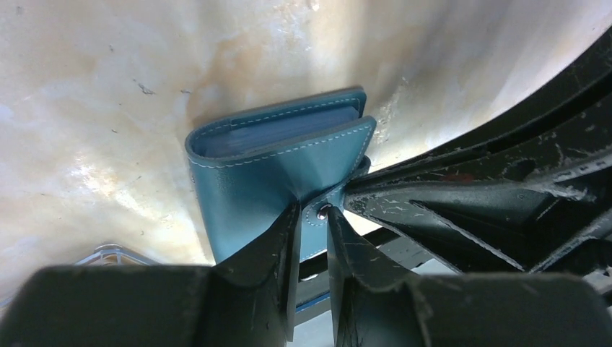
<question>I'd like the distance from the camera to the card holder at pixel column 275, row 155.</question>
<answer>4.6 inches</answer>
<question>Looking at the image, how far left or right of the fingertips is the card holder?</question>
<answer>left by 0.5 inches</answer>
